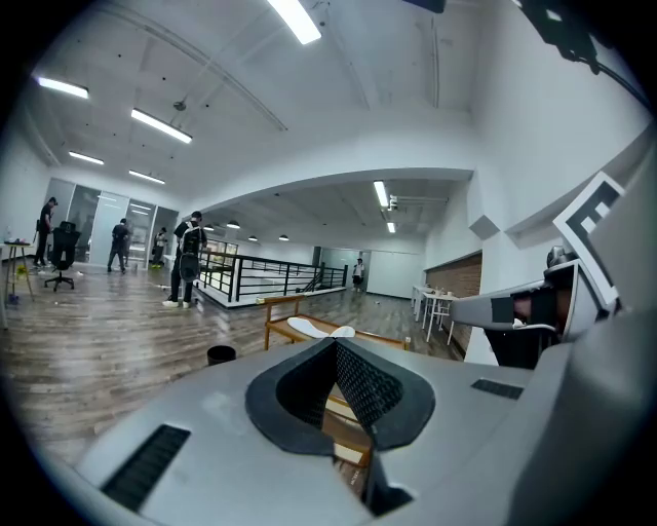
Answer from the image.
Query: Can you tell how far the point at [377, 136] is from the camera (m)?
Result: 1.539
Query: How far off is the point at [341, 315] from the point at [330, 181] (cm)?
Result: 257.1
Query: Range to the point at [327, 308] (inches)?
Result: 144.1
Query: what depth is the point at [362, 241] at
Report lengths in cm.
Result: 597.5
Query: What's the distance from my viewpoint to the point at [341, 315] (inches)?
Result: 126.0
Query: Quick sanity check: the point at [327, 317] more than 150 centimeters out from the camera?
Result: yes
